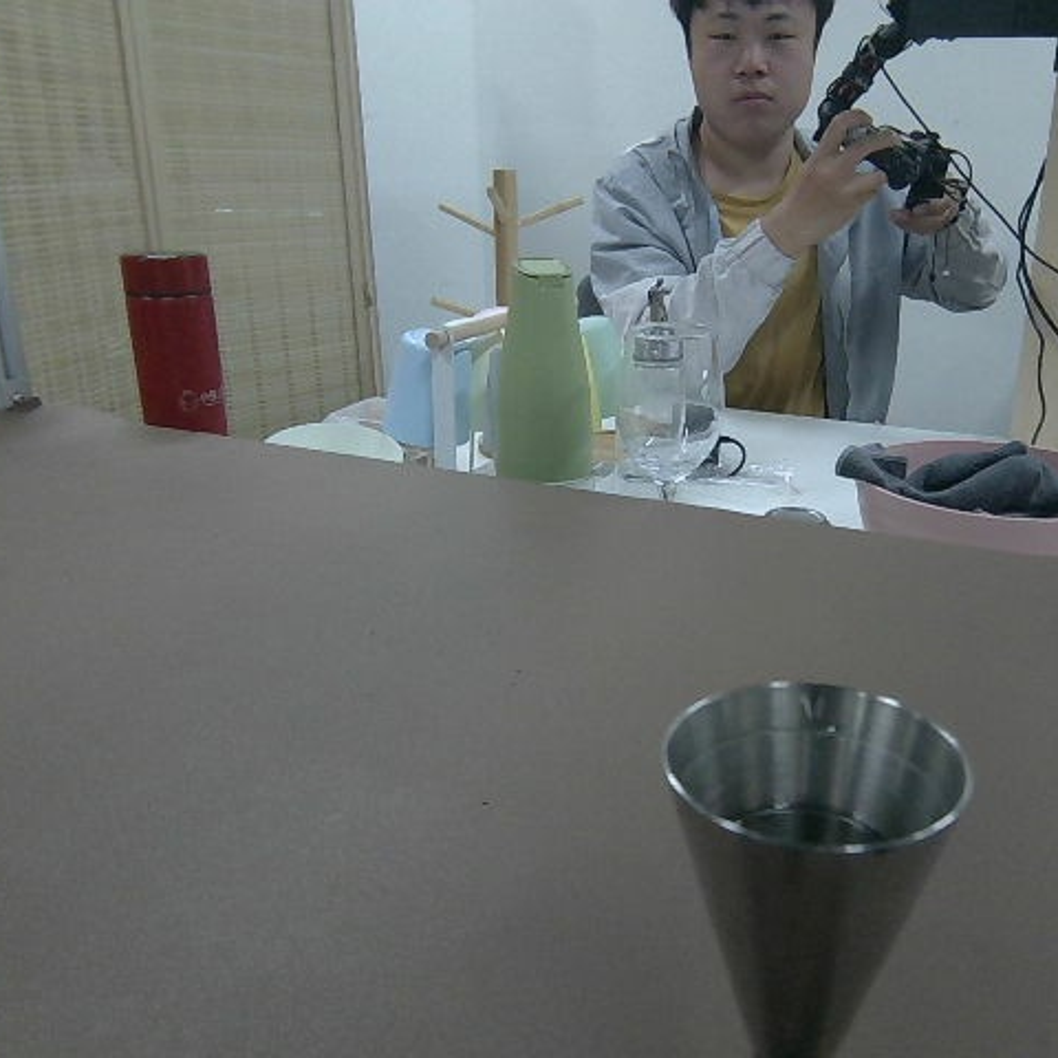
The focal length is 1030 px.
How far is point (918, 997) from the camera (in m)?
0.26
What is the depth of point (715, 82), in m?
1.18
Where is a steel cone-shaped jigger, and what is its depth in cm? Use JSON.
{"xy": [821, 794], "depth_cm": 18.0}
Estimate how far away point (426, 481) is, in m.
0.66
